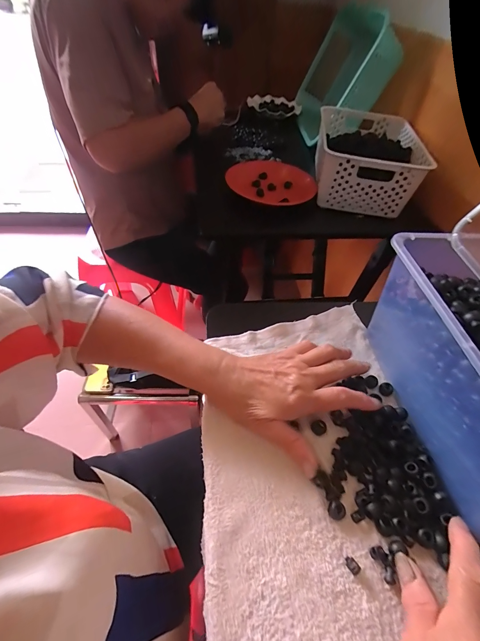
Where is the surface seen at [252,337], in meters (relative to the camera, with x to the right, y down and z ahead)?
(0.017, 0.023, 0.390)

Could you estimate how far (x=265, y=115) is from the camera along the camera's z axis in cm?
96.9

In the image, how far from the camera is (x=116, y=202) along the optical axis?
73.8 centimetres

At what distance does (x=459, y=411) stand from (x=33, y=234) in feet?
6.920

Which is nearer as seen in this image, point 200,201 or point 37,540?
point 37,540

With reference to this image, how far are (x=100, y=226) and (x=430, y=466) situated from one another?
0.897 metres

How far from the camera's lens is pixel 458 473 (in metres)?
0.267

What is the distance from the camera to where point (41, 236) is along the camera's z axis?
1.705 metres

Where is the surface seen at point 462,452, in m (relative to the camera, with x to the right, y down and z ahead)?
(0.199, 0.118, 0.259)

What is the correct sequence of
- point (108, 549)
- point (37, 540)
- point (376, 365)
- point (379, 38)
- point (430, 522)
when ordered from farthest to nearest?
point (379, 38), point (376, 365), point (430, 522), point (108, 549), point (37, 540)

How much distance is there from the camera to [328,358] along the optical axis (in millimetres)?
320

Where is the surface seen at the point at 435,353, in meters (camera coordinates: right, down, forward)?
(0.185, 0.031, 0.275)

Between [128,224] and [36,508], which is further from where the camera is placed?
[128,224]

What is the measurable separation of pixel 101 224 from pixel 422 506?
90.1 cm

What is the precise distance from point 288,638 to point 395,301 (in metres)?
0.320

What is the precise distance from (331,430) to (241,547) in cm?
14.2

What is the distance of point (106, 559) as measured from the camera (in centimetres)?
20.1

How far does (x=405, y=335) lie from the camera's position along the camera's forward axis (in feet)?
1.062

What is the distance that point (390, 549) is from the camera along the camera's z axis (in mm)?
251

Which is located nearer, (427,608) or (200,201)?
(427,608)

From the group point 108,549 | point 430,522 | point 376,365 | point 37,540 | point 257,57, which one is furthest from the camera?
point 257,57

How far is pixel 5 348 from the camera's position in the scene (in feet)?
0.794

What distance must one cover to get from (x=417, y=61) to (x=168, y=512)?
1119 mm
